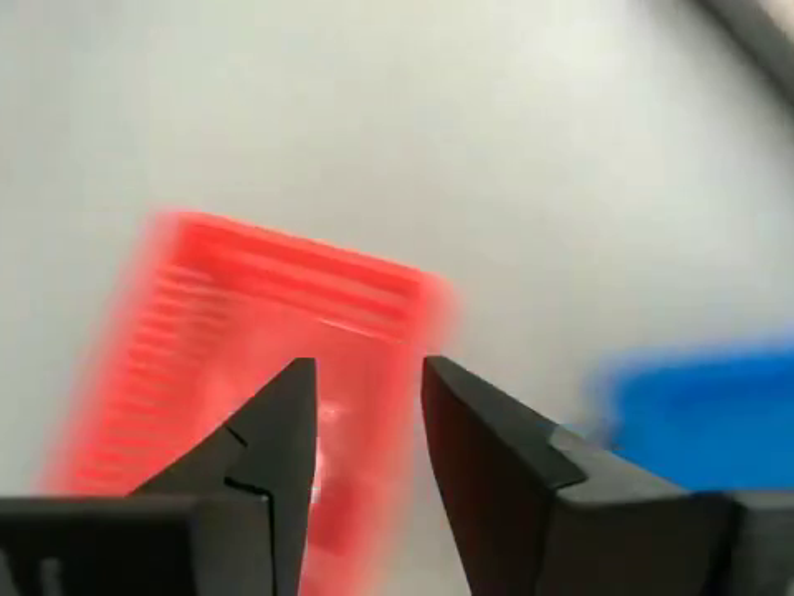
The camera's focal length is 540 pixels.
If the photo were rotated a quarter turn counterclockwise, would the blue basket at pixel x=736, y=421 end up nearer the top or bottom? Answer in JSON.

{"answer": "top"}

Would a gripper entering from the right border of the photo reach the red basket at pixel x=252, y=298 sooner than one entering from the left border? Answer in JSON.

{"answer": "no"}

